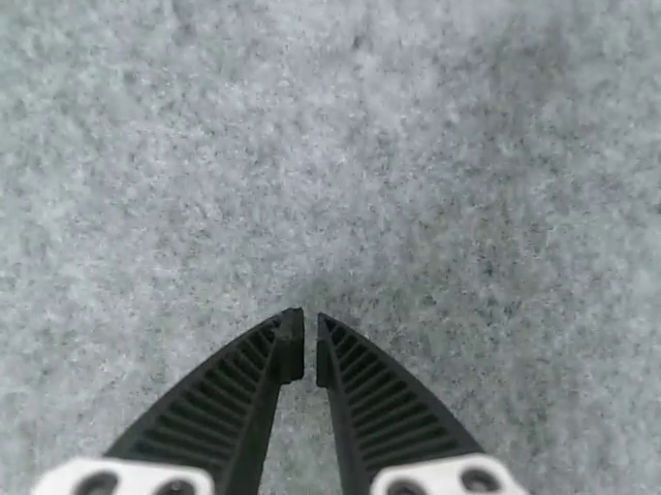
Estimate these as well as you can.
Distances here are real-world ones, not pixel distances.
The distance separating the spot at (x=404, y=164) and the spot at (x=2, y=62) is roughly 13 centimeters.
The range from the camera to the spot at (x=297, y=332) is 12 centimeters.
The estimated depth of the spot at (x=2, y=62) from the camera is 14 centimeters.
